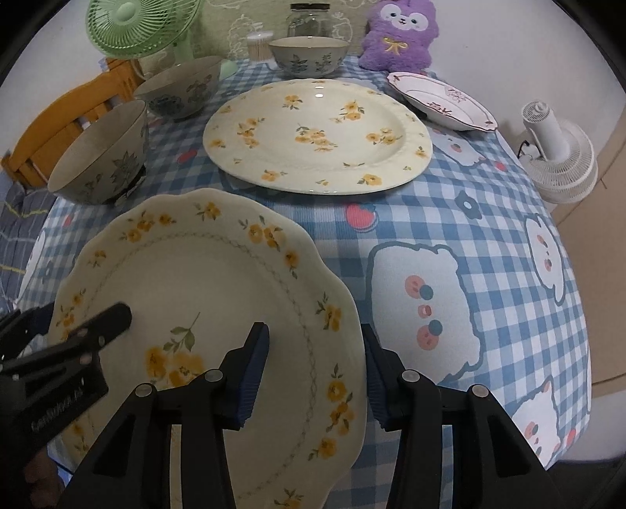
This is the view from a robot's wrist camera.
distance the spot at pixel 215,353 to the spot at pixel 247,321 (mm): 27
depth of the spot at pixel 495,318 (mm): 138
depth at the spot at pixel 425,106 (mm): 211
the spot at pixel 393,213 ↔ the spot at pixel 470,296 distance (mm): 86
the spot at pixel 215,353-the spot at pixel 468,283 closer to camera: spot at pixel 215,353
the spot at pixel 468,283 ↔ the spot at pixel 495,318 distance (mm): 36
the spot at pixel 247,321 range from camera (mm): 129
